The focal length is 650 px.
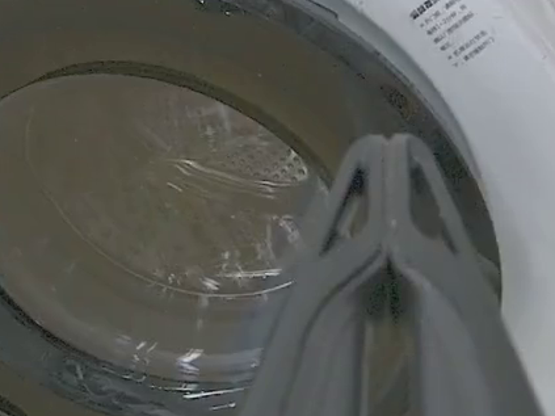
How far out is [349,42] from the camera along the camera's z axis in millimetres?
329

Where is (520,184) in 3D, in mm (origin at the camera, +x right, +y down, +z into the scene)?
(162, -15, 414)

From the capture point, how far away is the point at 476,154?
16.01 inches

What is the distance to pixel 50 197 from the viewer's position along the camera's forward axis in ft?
1.824

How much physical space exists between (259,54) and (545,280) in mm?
271

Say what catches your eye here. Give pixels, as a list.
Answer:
- glass bowl window (120,219)

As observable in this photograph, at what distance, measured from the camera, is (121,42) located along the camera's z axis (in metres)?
0.377

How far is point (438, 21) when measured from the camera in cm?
35.6

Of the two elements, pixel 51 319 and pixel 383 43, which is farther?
pixel 51 319

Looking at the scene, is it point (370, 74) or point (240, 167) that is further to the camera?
point (240, 167)

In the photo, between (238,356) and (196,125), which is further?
(238,356)

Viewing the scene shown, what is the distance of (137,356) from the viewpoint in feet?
2.025

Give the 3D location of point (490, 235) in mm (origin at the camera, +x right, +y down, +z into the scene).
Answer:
(128, 17, 380)

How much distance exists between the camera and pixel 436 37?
0.363 m

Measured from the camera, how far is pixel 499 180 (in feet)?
1.360

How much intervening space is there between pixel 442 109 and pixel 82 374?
409mm

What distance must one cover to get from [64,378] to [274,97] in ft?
1.187

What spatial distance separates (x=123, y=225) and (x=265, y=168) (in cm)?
14.0
